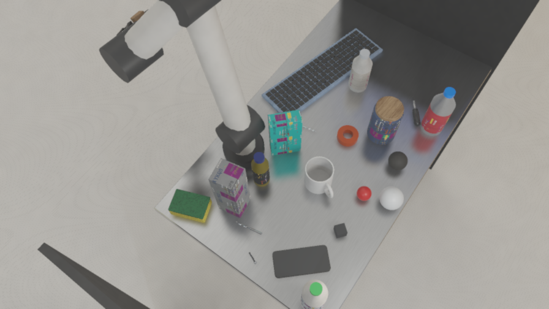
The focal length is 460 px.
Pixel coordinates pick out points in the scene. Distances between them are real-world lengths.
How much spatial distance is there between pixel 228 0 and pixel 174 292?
173.3cm

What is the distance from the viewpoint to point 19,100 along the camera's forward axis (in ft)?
8.18

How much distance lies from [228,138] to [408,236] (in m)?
1.17

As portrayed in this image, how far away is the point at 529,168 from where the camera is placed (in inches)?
87.80

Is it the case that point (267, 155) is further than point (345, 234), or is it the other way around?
point (267, 155)

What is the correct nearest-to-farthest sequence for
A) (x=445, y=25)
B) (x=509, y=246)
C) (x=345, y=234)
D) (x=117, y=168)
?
(x=345, y=234)
(x=445, y=25)
(x=509, y=246)
(x=117, y=168)

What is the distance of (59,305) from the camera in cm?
198.6

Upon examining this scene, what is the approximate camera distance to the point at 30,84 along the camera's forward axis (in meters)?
2.54

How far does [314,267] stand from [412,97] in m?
0.65

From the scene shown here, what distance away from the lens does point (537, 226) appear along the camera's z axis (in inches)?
82.54

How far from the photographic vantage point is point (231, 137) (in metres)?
1.25

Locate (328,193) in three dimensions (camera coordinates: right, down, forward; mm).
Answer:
(155, 112, 1325)

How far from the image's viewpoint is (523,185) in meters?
2.19

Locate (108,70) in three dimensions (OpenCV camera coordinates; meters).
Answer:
(-0.930, -0.468, 2.570)

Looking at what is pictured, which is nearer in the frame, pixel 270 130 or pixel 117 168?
pixel 270 130

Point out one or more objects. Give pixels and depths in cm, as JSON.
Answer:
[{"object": "sponge", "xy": [190, 205], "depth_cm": 130.7}, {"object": "bottle", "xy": [439, 112], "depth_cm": 132.3}, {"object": "jar", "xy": [385, 120], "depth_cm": 130.3}]

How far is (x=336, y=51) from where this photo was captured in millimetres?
1575

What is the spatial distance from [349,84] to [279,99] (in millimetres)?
237
